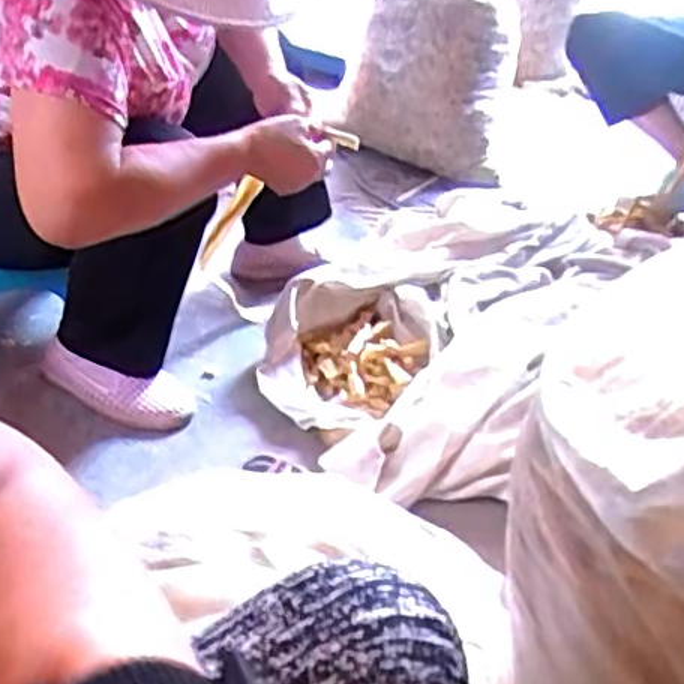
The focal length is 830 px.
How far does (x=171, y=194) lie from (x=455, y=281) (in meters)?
0.483

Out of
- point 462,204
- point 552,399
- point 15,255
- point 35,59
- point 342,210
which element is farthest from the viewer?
point 342,210

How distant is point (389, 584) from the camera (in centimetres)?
36.4

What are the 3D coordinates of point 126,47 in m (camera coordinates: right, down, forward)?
(-0.205, -0.280, 0.797)

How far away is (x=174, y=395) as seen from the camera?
3.703ft

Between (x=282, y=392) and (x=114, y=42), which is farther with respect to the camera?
(x=282, y=392)

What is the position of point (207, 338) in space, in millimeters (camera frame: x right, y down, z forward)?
(-209, -6, 1302)

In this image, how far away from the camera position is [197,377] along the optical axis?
1151mm

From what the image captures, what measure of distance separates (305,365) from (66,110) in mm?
505

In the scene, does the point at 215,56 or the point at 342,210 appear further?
the point at 342,210

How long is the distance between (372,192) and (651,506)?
1438 mm

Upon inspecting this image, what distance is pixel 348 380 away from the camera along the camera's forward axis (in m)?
1.086

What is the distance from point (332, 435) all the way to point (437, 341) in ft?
0.575

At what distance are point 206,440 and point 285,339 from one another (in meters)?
0.187

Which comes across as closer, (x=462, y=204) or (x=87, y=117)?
(x=87, y=117)

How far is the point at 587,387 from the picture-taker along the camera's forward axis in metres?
0.460

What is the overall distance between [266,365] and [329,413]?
0.116m

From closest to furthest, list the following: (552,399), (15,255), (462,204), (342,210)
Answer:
(552,399) → (15,255) → (462,204) → (342,210)

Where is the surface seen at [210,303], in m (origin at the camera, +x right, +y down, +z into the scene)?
(-0.206, -0.060, 1.313)

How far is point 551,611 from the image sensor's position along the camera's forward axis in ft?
1.580

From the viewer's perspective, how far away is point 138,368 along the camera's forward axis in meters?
1.091

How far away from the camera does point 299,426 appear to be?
106.2 cm

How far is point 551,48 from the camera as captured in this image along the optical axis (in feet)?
6.125
